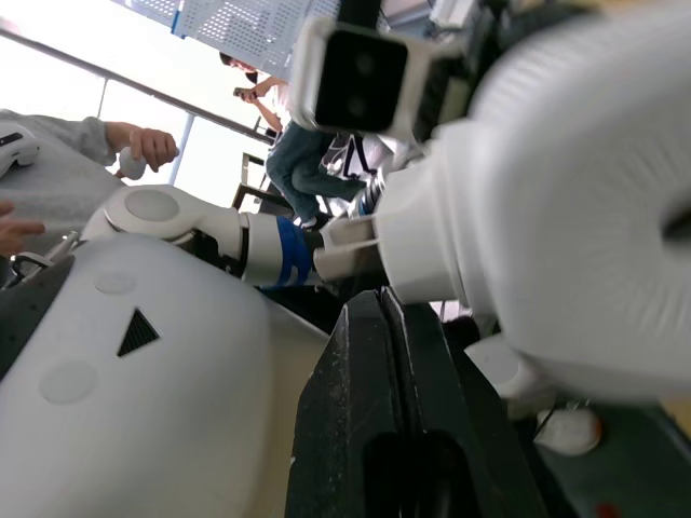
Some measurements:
[request] quick q: the surface at 533,308 farther from cam than the surface at 139,309?
A) Yes
B) No
[reply] B)
[request] quick q: the surface at 94,273 farther from cam than the surface at 422,322?
A) Yes
B) No
[reply] A)
[request] quick q: the surface at 319,49 farther from cam than the surface at 512,332?
A) Yes
B) No
[reply] A)
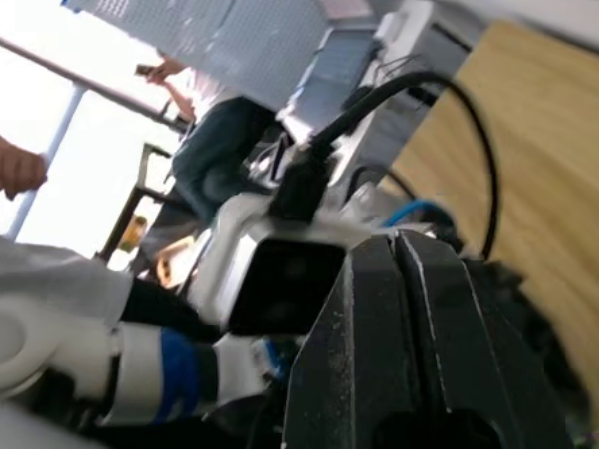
[request] quick q: the surface at 429,209 farther from cam than the surface at 576,305?
A) No
B) Yes
[reply] A)
[request] quick q: the surface at 437,264 farther from cam than the surface at 294,318?
A) Yes
B) No
[reply] B)
[request] quick q: the surface at 360,41 farther from cam than the surface at 111,333?
A) No
B) Yes
[reply] B)
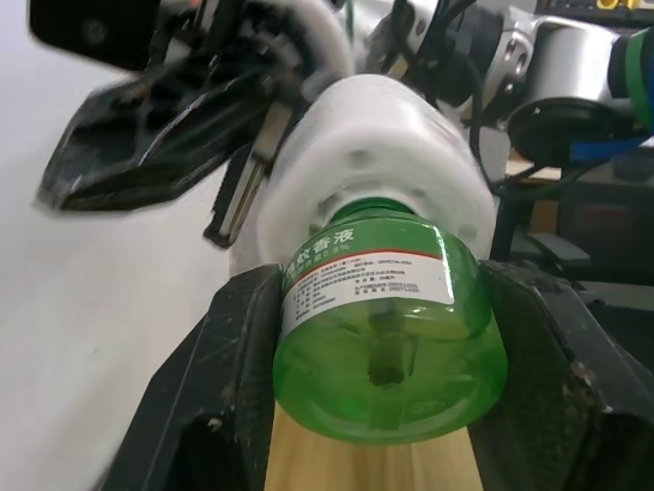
[request] quick q: the surface at 119,56 farther from cam than the surface at 368,392?
A) No
B) Yes
[reply] B)
[request] quick q: the surface at 180,14 farther from cam than the surface at 399,115?
A) Yes
B) No
[reply] A)
[request] quick q: the surface at 322,411 farther from cam than the surface at 485,86?
A) Yes
B) No
[reply] B)
